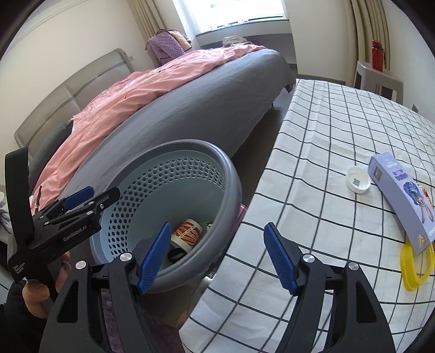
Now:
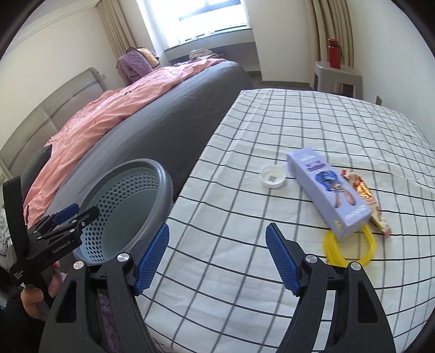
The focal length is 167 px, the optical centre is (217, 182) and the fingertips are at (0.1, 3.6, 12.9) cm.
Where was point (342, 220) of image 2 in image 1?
[426, 236]
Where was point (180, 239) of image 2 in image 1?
[263, 254]
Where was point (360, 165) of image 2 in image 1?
[422, 179]
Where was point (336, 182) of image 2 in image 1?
[419, 196]
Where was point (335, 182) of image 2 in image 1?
[418, 195]
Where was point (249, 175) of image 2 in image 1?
[333, 175]
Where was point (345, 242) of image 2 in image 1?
[417, 257]
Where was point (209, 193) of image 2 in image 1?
[296, 193]
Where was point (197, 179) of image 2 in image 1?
[277, 173]
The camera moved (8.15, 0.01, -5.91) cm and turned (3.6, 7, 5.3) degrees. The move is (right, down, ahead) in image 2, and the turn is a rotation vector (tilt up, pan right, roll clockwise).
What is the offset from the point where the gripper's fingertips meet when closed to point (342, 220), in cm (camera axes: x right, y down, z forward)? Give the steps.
Match in image 1: (426, 236)
Lens distortion: too large to triangulate
Depth by eye ≈ 13.1 cm
Right of the camera ≈ 12.6 cm
Down from the camera ≈ 3.9 cm
From the fingertips = (right, down, depth) - fingertips = (12.6, 3.9, 13.1) - (0.1, 3.6, 12.9) = (12.5, 0.3, 0.2) cm
Between the fingers? no
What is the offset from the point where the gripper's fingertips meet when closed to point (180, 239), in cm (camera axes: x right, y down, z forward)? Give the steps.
Match in image 1: (263, 254)
Lens distortion: too large to triangulate
Depth by eye ≈ 20.6 cm
Right of the camera ≈ -4.9 cm
Down from the camera ≈ 7.6 cm
From the fingertips = (right, down, depth) - fingertips = (-4.9, 7.6, 20.6) - (0.1, 3.6, 12.9) = (-5.0, 4.0, 7.7) cm
Between the fingers? no
